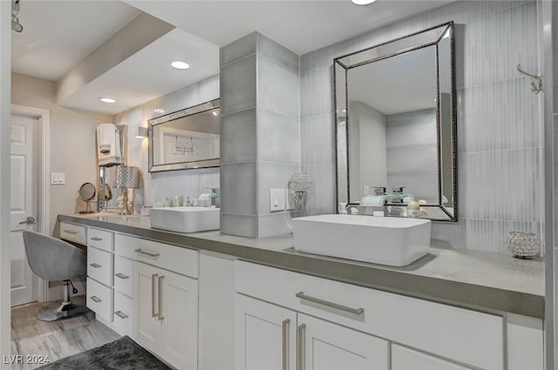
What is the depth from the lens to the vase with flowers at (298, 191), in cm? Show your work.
Edge pixels: (302, 173), (294, 216)
True span parallel to the image plane ≈ 26.1 cm
Span in the image = √((302 − 294)² + (216 − 173)²) = 44 px
Focal length ≈ 310 px
Depth = focal length × true span / span in the image = 310 × 26.1 / 44 = 183.9 cm
